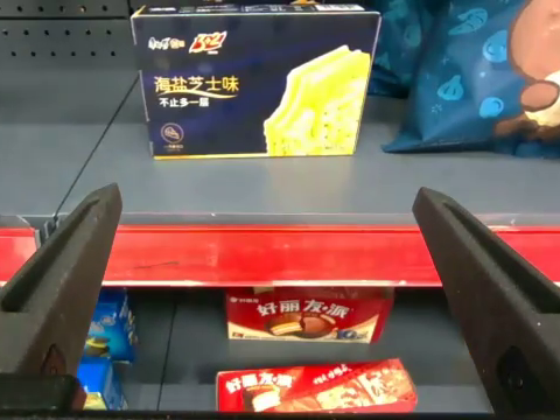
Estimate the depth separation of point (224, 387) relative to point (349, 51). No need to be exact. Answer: 21 centimetres.
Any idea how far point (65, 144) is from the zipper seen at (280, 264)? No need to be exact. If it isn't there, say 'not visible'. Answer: not visible
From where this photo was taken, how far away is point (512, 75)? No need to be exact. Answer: 27 centimetres.
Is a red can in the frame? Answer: No.
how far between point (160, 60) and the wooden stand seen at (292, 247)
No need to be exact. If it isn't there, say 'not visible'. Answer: not visible
